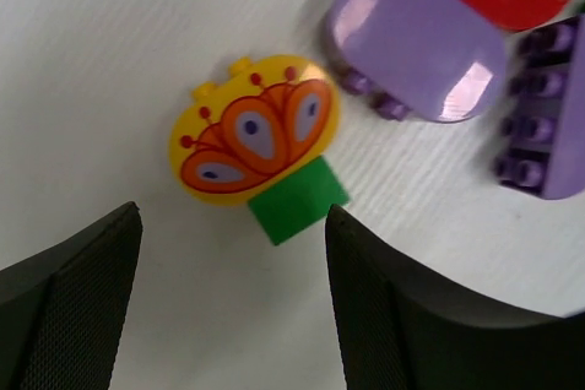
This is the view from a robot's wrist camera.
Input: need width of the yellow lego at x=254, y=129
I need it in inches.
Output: 1.5 inches
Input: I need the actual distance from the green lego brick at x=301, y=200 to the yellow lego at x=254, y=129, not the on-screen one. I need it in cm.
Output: 2.9 centimeters
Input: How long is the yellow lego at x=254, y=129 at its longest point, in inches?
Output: 2.5 inches
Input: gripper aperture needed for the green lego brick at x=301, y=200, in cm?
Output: 1.8 centimeters
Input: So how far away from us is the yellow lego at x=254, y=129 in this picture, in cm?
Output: 16.5 centimeters
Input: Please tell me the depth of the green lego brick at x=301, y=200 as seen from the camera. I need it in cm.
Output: 16.7 centimeters
